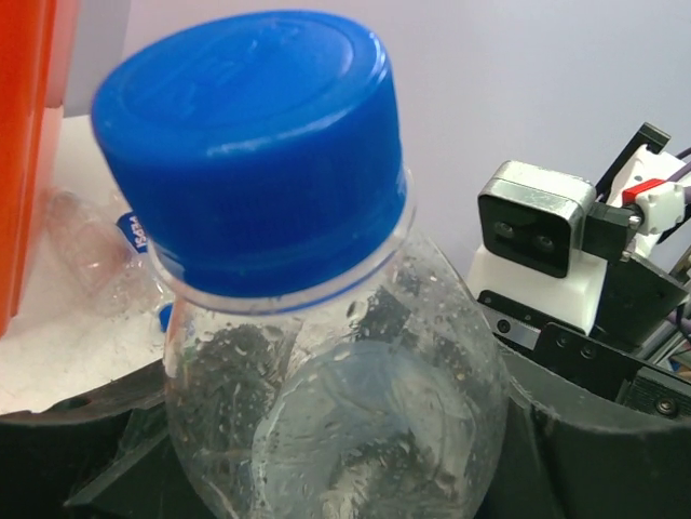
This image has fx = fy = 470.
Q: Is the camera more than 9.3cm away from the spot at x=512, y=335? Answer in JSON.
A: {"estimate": true}
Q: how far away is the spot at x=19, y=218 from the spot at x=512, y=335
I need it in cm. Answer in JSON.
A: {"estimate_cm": 39.5}
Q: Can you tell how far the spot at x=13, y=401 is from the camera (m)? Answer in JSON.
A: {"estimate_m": 0.410}
